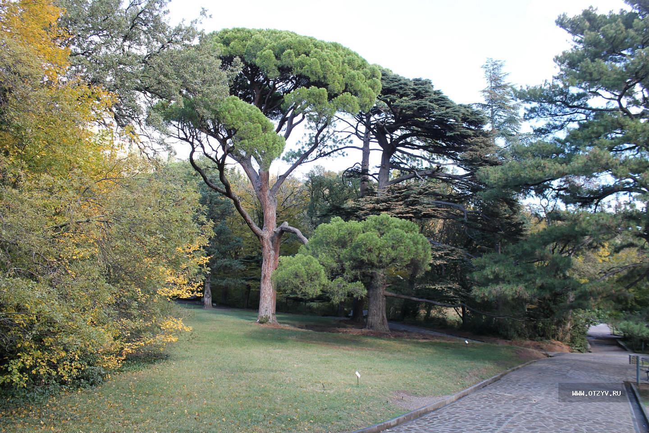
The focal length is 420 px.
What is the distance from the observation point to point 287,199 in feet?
120

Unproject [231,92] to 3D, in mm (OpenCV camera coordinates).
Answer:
(-4556, -6074, 20625)

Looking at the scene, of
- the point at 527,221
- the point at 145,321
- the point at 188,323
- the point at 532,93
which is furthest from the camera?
the point at 527,221

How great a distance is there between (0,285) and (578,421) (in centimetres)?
922

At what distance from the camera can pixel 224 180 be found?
693 inches

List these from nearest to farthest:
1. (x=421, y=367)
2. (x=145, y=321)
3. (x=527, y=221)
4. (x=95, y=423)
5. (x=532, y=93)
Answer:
(x=95, y=423) < (x=145, y=321) < (x=421, y=367) < (x=532, y=93) < (x=527, y=221)

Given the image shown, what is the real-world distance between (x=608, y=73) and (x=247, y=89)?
1495 centimetres

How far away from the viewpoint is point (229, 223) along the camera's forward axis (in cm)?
3697

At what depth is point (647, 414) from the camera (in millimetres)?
8656

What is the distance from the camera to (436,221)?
31359 millimetres

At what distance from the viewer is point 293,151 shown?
2288 centimetres

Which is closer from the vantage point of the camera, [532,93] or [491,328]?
[532,93]

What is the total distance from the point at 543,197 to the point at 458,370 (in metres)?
7.53

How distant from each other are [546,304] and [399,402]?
14.1 m

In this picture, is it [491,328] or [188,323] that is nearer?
[188,323]

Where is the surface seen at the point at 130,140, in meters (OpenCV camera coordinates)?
(-4.49, -1.76, 9.68)

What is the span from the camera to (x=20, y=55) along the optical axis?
17.7 feet

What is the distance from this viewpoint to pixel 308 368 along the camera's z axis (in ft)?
36.8

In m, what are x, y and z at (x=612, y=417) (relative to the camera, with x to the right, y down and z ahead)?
(5.72, 3.99, 8.34)

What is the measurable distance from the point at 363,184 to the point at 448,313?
16688mm

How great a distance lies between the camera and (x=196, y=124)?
54.1 ft

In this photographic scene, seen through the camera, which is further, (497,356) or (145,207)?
(497,356)

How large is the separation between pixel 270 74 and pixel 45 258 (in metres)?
15.4
